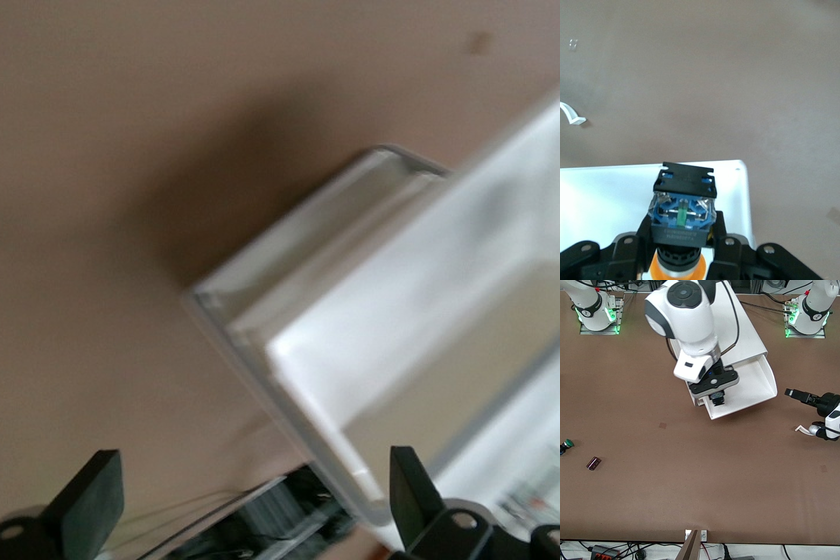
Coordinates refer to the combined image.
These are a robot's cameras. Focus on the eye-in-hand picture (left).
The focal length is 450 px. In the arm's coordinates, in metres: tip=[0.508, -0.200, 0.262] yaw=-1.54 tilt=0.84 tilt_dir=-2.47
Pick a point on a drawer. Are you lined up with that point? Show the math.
Drawer: at (411, 326)
Where the gripper would land if it went straight down: (69, 173)
Gap right in the picture ~ 0.166 m
Gap up in the picture ~ -0.089 m
Picture right, in the arm's axes = (cos(yaw), sin(yaw)) = (cos(-1.54), sin(-1.54)) = (0.031, -1.000)
Picture up, in the arm's axes = (-sin(yaw), cos(yaw)) = (1.000, 0.031)
Move = gap right * picture right + gap up * picture up = 0.166 * (0.031, -1.000) + (-0.089) * (1.000, 0.031) = (-0.084, -0.169) m
Goal = tip + move = (0.508, -0.200) + (-0.084, -0.169) = (0.424, -0.369) m
Distance to move = sqrt((-0.084)**2 + (-0.169)**2) = 0.189 m
Lined up (within 0.02 m)? 0.189 >= 0.02, so no
